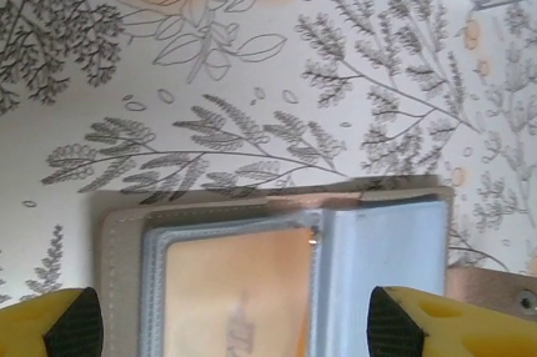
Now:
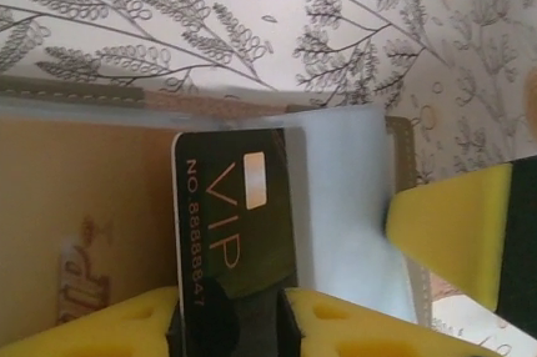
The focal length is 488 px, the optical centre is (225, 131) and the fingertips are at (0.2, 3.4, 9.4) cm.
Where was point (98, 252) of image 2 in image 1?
[248, 309]
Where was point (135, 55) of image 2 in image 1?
[258, 169]
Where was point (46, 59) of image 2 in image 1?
[207, 181]
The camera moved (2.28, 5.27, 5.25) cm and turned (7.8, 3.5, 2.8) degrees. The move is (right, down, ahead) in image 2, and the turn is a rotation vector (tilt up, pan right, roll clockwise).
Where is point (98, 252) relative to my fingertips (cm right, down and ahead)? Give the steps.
Same point in image 1: (248, 309)
Lens distortion: small
Corrected for the turn = (248, 309) rotated by (-7.8, -3.5, -2.8) degrees = (230, 388)
Parallax in y = 388 − 252 = 136 px
Pixels from centre = 388 − 131 = 257 px
Depth = (focal length × move down − pixels from centre × move ahead) / parallax = (488 × 5.27 − 257 × 5.25) / 136 = (2571.76 − 1349.25) / 136 = 1222.51 / 136 = 9.0 cm
Right of the camera = (x − centre x) × depth / focal length = (98 − 225) × 9.0 / 488 = -2.3 cm
Down from the camera = (y − centre y) × depth / focal length = (252 − 131) × 9.0 / 488 = 2.2 cm
Offset = (right, down, depth) − fingertips = (-2.3, 2.2, 9.0) − (0.2, 3.4, 9.4) = (-2.5, -1.2, -0.4) cm
Would the fingertips close on that exact spot? maybe
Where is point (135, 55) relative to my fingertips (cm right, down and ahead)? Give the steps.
Same point in image 1: (258, 169)
Lens distortion: small
Corrected for the turn = (258, 169) rotated by (-7.8, -3.5, -2.8) degrees = (232, 236)
Parallax in y = 236 − 55 = 181 px
Pixels from centre = 236 − 131 = 105 px
Depth = (focal length × move down − pixels from centre × move ahead) / parallax = (488 × 5.27 − 105 × 5.25) / 181 = (2571.76 − 551.25) / 181 = 2020.51 / 181 = 11.2 cm
Right of the camera = (x − centre x) × depth / focal length = (135 − 225) × 11.2 / 488 = -2.1 cm
Down from the camera = (y − centre y) × depth / focal length = (55 − 131) × 11.2 / 488 = -1.7 cm
Offset = (right, down, depth) − fingertips = (-2.1, -1.7, 11.2) − (0.2, 3.4, 9.4) = (-2.3, -5.1, 1.8) cm
Would the fingertips close on that exact spot? no
